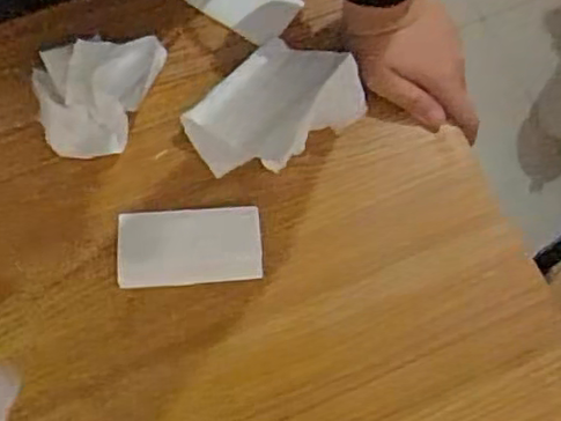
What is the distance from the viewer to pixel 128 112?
20.62 inches

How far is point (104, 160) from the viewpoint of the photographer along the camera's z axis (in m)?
0.532

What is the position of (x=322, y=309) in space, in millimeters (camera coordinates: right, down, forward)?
(29, 70, 513)

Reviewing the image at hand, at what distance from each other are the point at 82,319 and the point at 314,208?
0.586ft

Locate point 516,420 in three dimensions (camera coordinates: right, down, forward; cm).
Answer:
(15.3, 13.6, 47.4)

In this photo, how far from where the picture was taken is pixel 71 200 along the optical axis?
0.520m

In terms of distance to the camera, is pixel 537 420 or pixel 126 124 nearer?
pixel 537 420

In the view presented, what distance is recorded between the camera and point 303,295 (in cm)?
51.4

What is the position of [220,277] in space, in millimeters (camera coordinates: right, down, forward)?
(-41, 46, 502)

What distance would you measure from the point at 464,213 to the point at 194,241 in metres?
0.193

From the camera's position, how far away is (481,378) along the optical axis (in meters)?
0.484

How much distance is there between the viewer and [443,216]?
527 millimetres

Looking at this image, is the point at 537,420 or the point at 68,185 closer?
the point at 537,420

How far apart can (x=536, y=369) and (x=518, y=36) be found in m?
1.199

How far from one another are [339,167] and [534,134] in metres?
1.030

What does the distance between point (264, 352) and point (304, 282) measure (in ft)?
0.185

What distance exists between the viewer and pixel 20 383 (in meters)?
0.478

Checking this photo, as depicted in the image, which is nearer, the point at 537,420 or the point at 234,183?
the point at 537,420

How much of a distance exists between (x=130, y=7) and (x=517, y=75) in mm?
1106

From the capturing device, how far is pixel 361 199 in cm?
53.1

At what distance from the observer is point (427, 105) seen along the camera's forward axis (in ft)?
1.781
